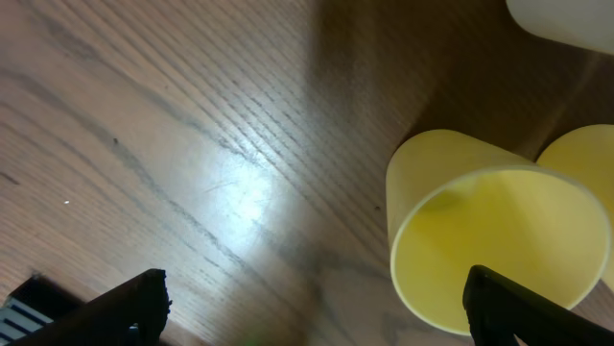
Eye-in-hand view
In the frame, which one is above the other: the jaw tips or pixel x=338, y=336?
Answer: the jaw tips
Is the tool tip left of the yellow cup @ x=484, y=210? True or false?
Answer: true
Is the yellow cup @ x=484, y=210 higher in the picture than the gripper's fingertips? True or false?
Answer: true
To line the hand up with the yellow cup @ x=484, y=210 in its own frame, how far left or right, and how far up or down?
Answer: 0.099 m right, 0.022 m down
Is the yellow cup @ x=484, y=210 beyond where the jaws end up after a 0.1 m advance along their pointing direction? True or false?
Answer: false
